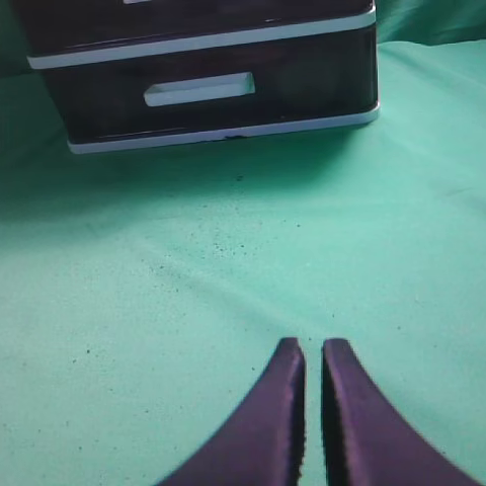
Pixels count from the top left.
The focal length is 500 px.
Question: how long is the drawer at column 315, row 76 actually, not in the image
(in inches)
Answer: approximately 12.7 inches

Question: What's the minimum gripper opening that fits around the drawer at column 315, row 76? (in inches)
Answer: approximately 3.0 inches

